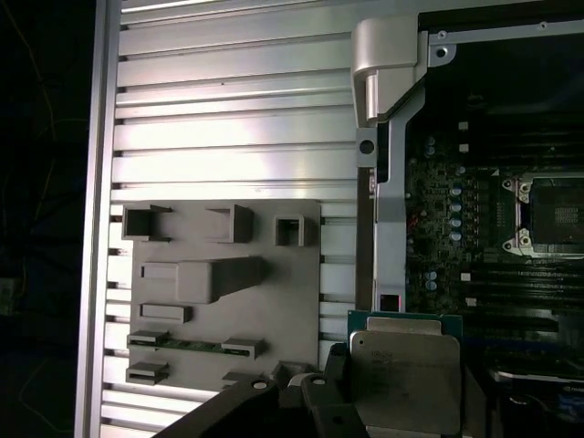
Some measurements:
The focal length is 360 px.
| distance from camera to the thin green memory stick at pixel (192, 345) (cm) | 37.6 |
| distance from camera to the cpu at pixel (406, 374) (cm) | 11.4 |
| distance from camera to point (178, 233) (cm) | 40.2 |
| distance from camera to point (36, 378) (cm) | 128.1 |
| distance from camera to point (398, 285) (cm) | 19.5 |
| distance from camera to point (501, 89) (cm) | 27.2 |
